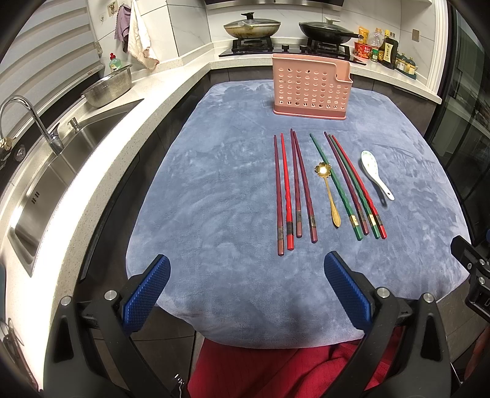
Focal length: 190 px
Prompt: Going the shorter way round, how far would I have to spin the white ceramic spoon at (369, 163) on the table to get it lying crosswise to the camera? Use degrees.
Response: 83

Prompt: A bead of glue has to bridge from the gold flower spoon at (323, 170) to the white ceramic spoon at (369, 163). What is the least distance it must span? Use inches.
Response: 2.7

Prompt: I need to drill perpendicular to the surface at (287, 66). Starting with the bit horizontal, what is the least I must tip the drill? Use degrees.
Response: 0

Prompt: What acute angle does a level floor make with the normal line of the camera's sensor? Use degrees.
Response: 55

